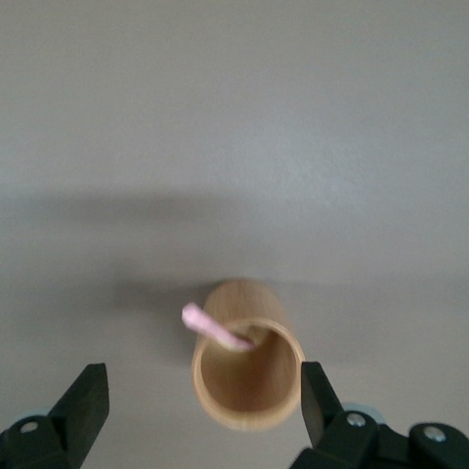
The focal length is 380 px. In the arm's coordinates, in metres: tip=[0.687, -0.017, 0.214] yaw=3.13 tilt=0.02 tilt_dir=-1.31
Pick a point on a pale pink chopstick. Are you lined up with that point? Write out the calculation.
Pale pink chopstick: at (197, 319)
Where the gripper would land: (217, 275)
Error right in the picture ≈ -0.010 m
Error up in the picture ≈ -0.008 m
Picture right, in the arm's axes = (cos(yaw), sin(yaw)) = (cos(3.13), sin(3.13)) = (-1.000, 0.012)
Picture up, in the arm's axes = (-sin(yaw), cos(yaw)) = (-0.012, -1.000)
Move = error right × picture right + error up × picture up = -0.010 × (-1.000, 0.012) + (-0.008) × (-0.012, -1.000) = (0.010, 0.008) m
New position = tip + move = (0.687, -0.017) + (0.010, 0.008) = (0.697, -0.009) m
Distance to move = √(0.010² + 0.008²) = 0.013 m
Lined up (within 0.02 m)? 0.013 < 0.02, so yes
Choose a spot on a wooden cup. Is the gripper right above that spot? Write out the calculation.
Wooden cup: at (249, 390)
Where the gripper would land: (217, 275)
Error right in the picture ≈ 0.027 m
Error up in the picture ≈ -0.081 m
Picture right, in the arm's axes = (cos(yaw), sin(yaw)) = (cos(3.13), sin(3.13)) = (-1.000, 0.012)
Picture up, in the arm's axes = (-sin(yaw), cos(yaw)) = (-0.012, -1.000)
Move = error right × picture right + error up × picture up = 0.027 × (-1.000, 0.012) + (-0.081) × (-0.012, -1.000) = (-0.026, 0.081) m
New position = tip + move = (0.687, -0.017) + (-0.026, 0.081) = (0.661, 0.064) m
Distance to move = √((-0.026)² + 0.081²) = 0.085 m
Lined up (within 0.02 m)? 0.085 ≥ 0.02, so no
